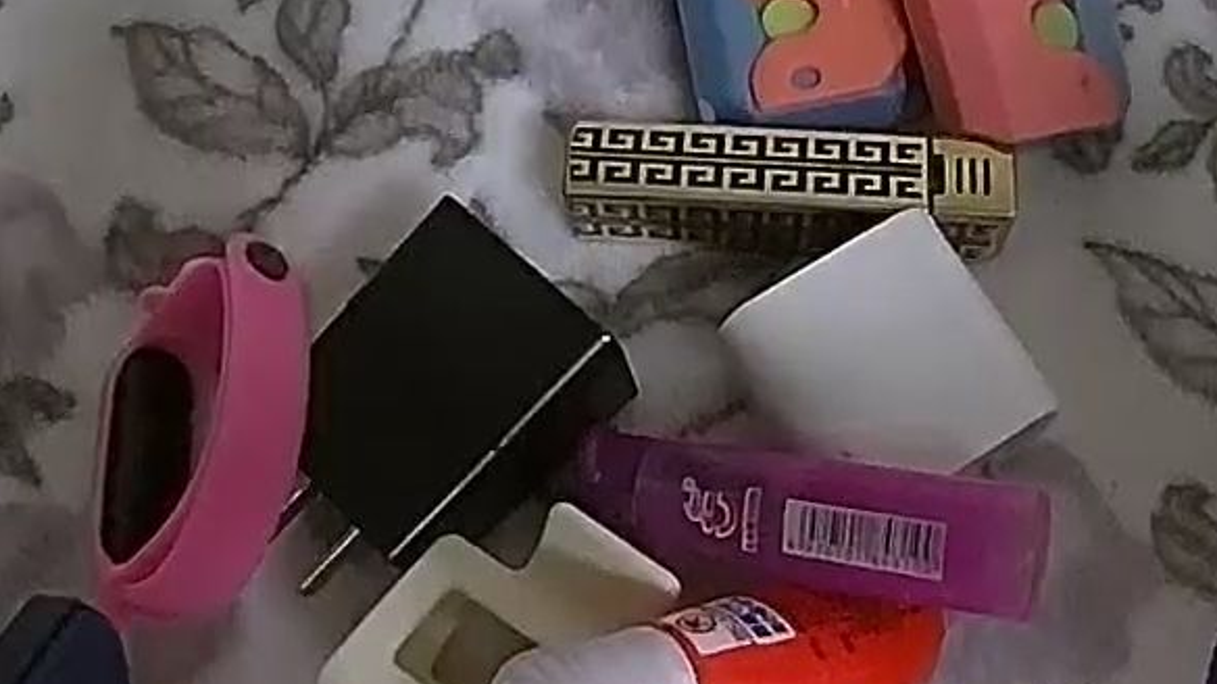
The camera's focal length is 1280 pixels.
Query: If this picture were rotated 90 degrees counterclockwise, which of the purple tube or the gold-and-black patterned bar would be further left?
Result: the gold-and-black patterned bar
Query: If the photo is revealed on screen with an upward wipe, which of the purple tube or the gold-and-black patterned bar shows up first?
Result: the purple tube
